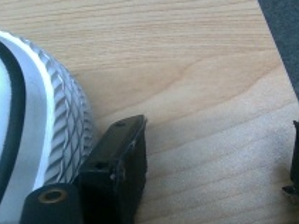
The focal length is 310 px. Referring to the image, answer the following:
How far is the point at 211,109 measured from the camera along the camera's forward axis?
0.398 feet

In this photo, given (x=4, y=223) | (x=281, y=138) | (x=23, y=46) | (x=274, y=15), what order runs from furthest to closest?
(x=274, y=15)
(x=281, y=138)
(x=23, y=46)
(x=4, y=223)

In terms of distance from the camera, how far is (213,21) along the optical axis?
0.485ft

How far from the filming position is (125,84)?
133mm

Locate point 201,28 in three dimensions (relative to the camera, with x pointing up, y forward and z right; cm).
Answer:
(3.9, 14.6, 2.5)

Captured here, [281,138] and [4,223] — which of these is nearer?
[4,223]

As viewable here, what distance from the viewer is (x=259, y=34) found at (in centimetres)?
14.0

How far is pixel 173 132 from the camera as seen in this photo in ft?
0.39

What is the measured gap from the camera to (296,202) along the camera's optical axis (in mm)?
98

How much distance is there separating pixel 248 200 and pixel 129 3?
113 mm

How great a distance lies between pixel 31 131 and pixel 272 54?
104 millimetres

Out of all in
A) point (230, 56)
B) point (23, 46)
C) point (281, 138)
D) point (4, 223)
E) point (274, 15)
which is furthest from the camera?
point (274, 15)

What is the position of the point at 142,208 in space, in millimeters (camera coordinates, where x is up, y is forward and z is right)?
(-33, 104, -2)

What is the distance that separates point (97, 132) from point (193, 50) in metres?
0.06

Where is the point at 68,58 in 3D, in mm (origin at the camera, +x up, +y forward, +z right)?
(24, 145, -35)

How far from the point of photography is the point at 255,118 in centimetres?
11.7

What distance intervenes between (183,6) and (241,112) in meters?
0.07

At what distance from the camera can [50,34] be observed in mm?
155

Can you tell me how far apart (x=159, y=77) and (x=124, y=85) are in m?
0.01

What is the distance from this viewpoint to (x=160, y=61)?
0.452 feet

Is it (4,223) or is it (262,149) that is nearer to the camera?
(4,223)

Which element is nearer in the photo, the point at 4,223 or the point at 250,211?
the point at 4,223

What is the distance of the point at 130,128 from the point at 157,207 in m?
0.03
